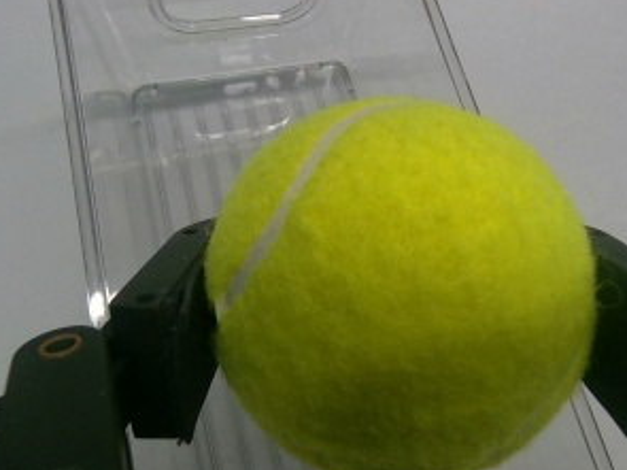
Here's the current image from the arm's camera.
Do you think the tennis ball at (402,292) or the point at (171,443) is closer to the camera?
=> The tennis ball at (402,292).
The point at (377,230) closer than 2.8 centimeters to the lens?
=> No.
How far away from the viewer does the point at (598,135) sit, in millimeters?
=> ~215 millimeters.
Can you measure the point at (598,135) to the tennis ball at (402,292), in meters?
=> ~0.207 meters.
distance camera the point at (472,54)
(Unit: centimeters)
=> ~22.1 centimeters.
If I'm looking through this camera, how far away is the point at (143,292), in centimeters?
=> ~7.5 centimeters.
